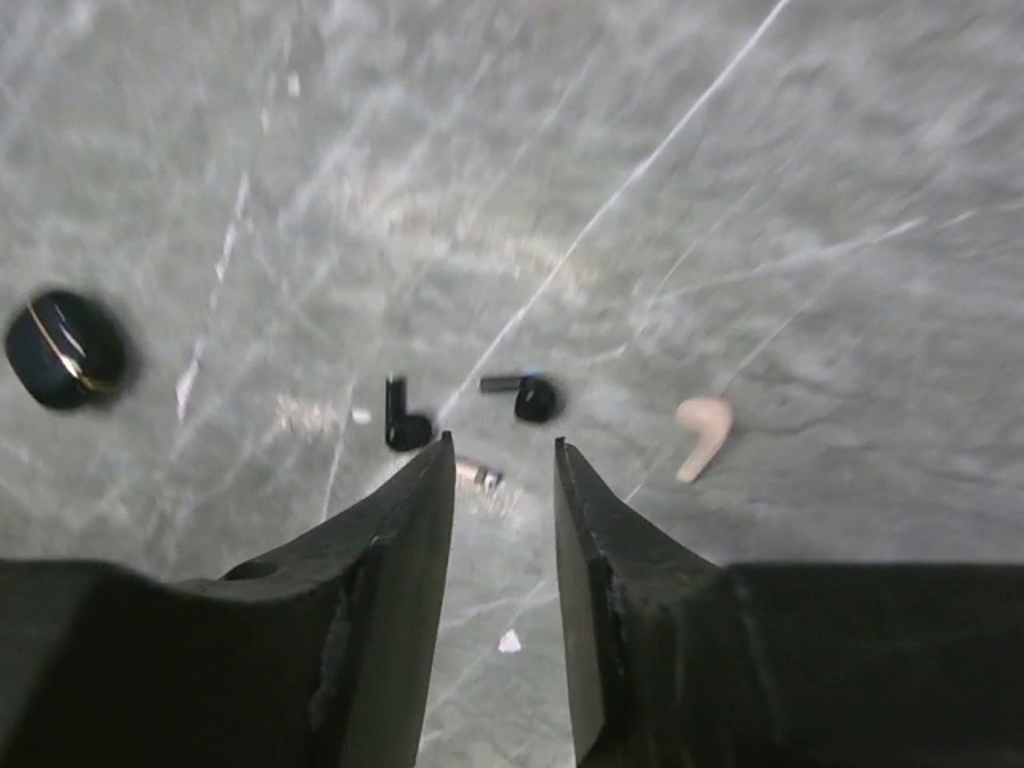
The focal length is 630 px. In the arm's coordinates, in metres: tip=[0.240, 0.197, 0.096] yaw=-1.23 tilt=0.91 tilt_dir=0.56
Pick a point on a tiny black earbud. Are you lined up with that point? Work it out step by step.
Tiny black earbud: at (538, 400)
Where the gripper would land if it went straight down: (576, 431)
Gap right in the picture ≈ -0.012 m
Gap up in the picture ≈ 0.012 m
Picture right, in the arm's axes = (cos(yaw), sin(yaw)) = (cos(-1.23), sin(-1.23)) = (0.334, -0.942)
Picture up, in the arm's axes = (-sin(yaw), cos(yaw)) = (0.942, 0.334)
Move = gap right × picture right + gap up × picture up = -0.012 × (0.334, -0.942) + 0.012 × (0.942, 0.334) = (0.007, 0.015) m
Goal = tip + move = (0.240, 0.197) + (0.007, 0.015) = (0.247, 0.212) m
Length of the move = √(0.007² + 0.015²) = 0.017 m
Lined up (within 0.02 m)? 0.017 < 0.02, so yes
